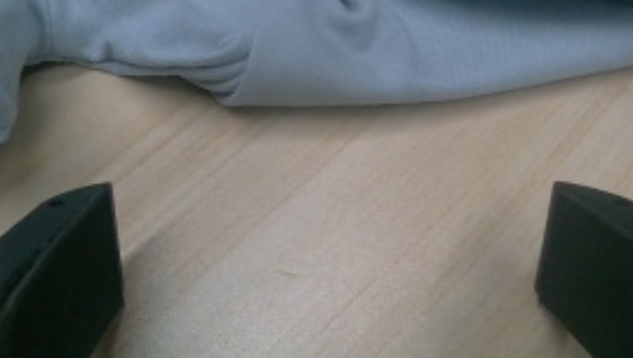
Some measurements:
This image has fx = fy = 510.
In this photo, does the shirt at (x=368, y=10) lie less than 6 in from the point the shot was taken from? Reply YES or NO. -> YES.
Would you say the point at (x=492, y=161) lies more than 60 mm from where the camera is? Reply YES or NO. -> YES.
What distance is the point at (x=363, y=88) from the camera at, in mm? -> About 121 mm.
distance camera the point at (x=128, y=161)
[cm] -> About 11.6 cm.
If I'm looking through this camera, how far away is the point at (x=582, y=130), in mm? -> About 131 mm.
